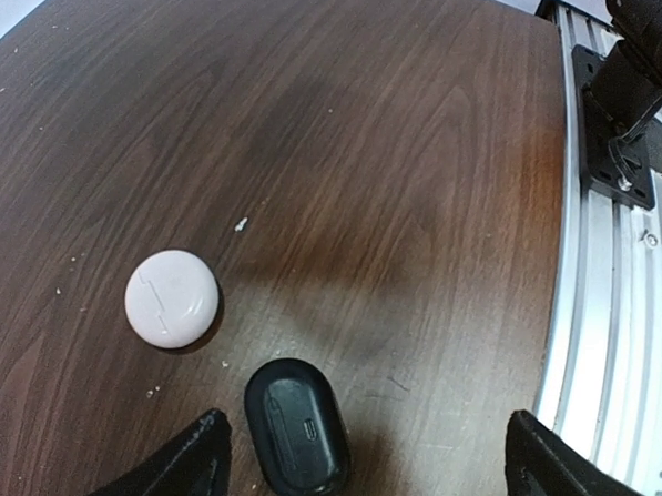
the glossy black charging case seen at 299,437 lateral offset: left by 2.8 centimeters
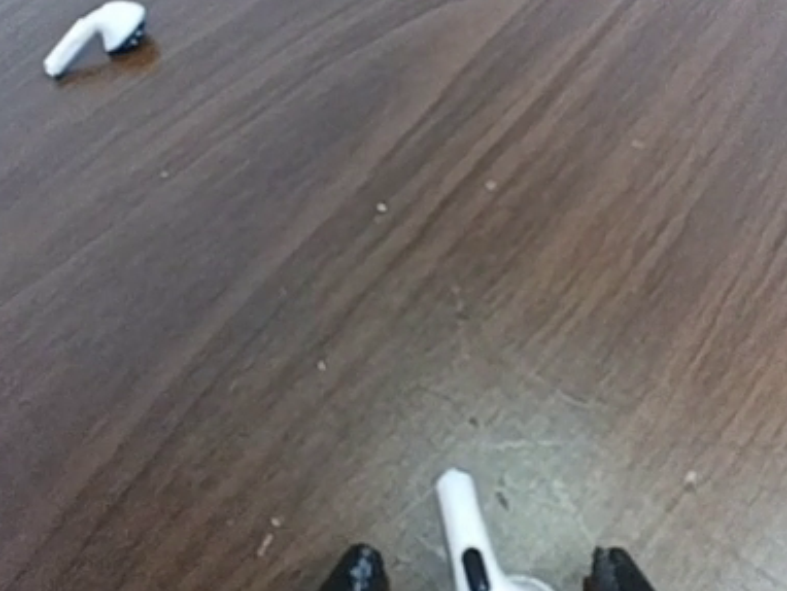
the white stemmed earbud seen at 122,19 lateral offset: left by 10.1 centimeters
